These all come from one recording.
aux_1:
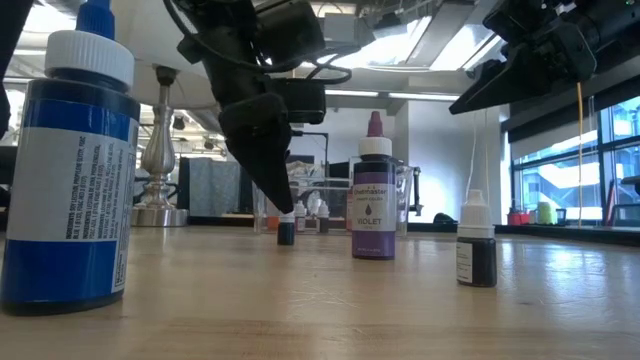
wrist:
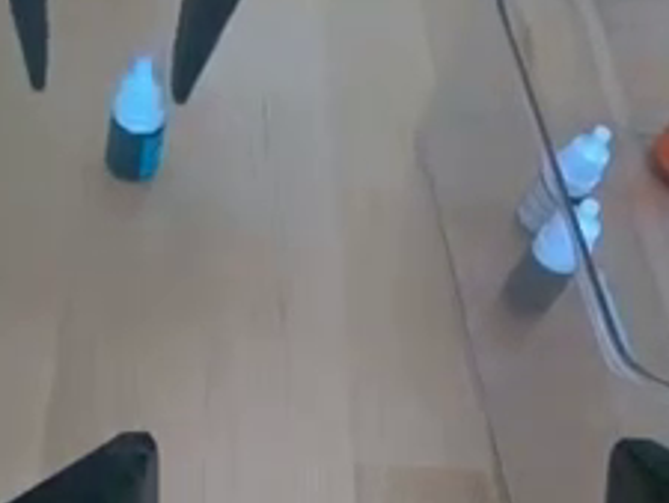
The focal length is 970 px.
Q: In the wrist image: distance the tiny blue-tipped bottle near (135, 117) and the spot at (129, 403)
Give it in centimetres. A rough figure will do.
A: The distance of the tiny blue-tipped bottle near (135, 117) from the spot at (129, 403) is about 10 centimeters.
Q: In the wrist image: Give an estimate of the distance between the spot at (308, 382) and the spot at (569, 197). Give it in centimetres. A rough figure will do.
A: A straight line from the spot at (308, 382) to the spot at (569, 197) would be 11 centimeters long.
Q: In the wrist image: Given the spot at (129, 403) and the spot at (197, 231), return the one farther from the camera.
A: As for the spot at (129, 403) and the spot at (197, 231), the farther away is the spot at (197, 231).
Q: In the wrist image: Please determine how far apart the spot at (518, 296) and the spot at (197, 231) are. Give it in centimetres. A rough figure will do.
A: From the spot at (518, 296) to the spot at (197, 231) it is 12 centimeters.
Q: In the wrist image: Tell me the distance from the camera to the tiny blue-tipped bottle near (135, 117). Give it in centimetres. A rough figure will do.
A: The z-distance from the camera to the tiny blue-tipped bottle near (135, 117) is 32 centimeters.
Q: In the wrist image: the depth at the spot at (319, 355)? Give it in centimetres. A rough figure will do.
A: Along the camera's viewing axis, the spot at (319, 355) is 31 centimeters out.
